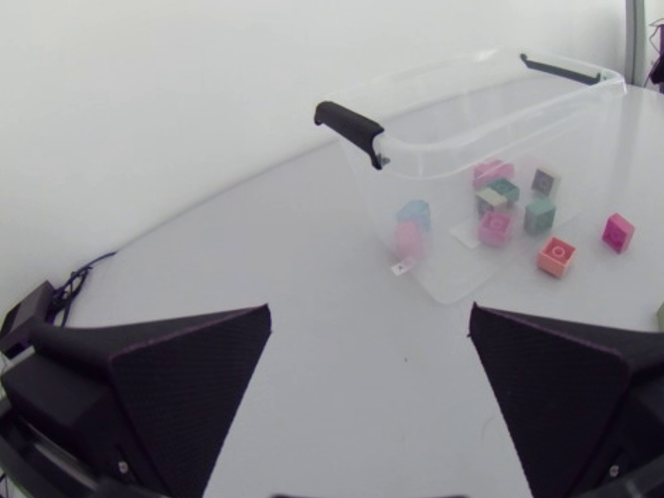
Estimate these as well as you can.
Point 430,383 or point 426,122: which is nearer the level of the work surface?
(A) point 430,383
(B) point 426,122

A

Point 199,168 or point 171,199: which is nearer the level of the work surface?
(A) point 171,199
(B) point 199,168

A

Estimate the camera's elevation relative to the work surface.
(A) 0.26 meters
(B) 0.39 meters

A

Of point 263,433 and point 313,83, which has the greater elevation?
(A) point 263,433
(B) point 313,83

B

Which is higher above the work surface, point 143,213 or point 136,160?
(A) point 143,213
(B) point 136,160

B

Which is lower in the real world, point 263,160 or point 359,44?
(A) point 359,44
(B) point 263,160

B

